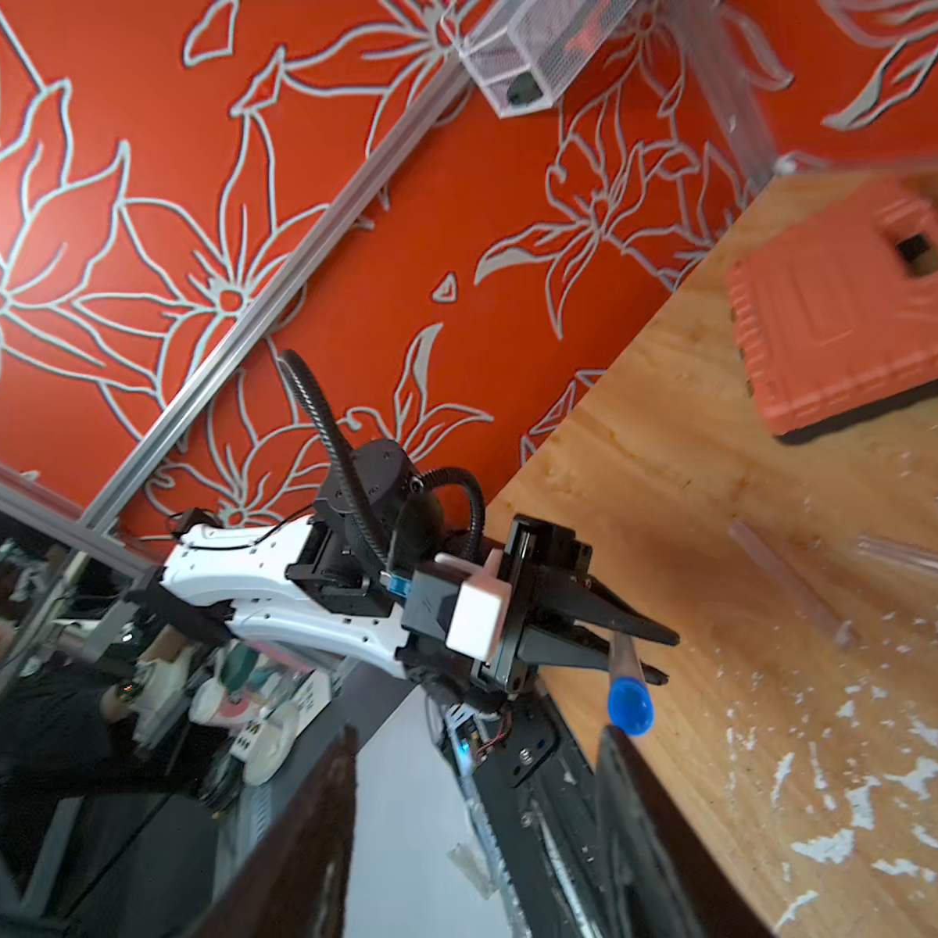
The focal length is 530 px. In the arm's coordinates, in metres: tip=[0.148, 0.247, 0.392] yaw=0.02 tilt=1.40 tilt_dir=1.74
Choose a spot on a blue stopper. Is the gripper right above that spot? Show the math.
Blue stopper: pixel (638, 711)
Spot straight below the gripper: below the image
Offset right in the image ≈ -0.012 m
Offset up in the image ≈ 0.049 m
Image right, in the arm's axes = (cos(yaw), sin(yaw)) = (cos(0.02), sin(0.02)) = (1.000, 0.020)
Image up, in the arm's axes = (-sin(yaw), cos(yaw)) = (-0.020, 1.000)
Move = offset right × image right + offset up × image up = -0.012 × (1.000, 0.020) + 0.049 × (-0.020, 1.000) = (-0.013, 0.049) m
Goal = tip + move = (0.148, 0.247) + (-0.013, 0.049) = (0.135, 0.296) m
Distance to move = √((-0.013)² + 0.049²) = 0.051 m
Lined up (within 0.02 m)? 0.051 ≥ 0.02, so no
